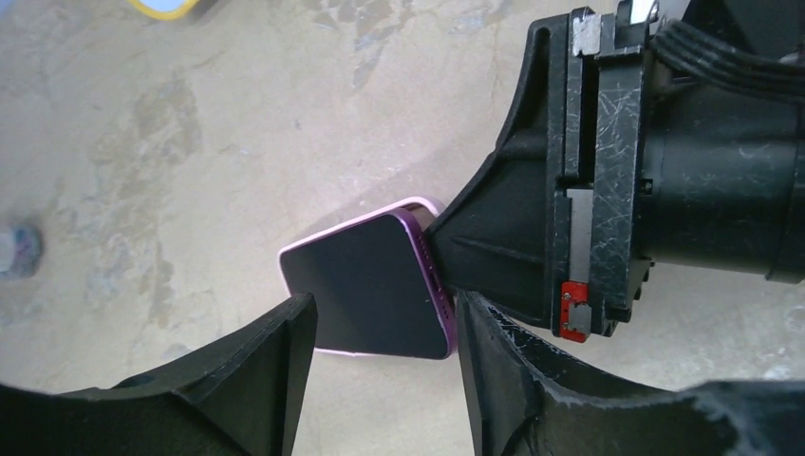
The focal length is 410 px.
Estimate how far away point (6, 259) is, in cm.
38.9
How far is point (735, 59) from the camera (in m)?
0.096
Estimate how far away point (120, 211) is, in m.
0.373
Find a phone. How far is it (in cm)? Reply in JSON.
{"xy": [365, 268], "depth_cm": 19.6}
